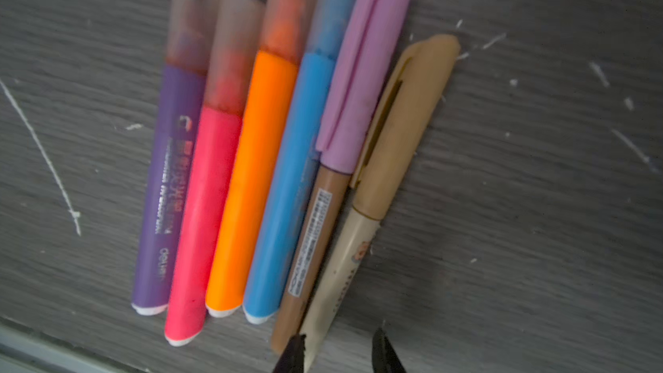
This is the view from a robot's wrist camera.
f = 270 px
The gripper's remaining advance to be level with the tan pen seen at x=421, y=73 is 3 cm.
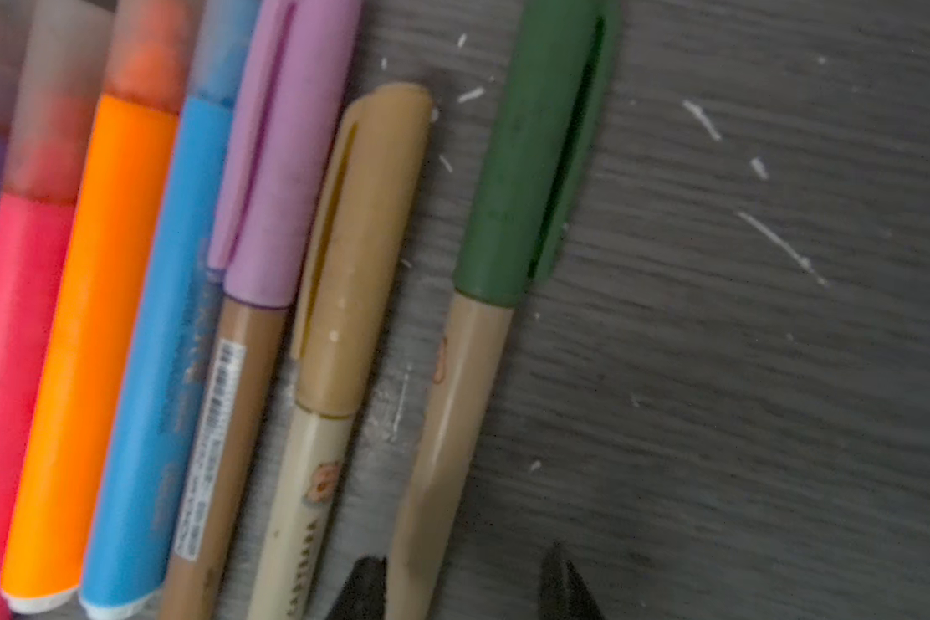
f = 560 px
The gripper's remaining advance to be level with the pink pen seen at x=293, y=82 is 4 cm.
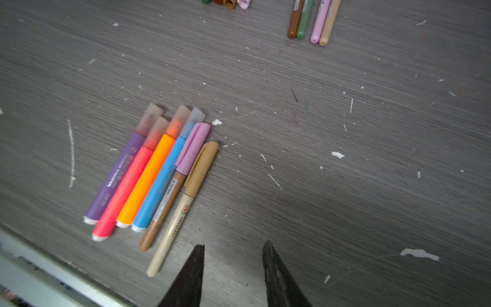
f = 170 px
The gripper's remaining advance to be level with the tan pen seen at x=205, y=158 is 10 cm.
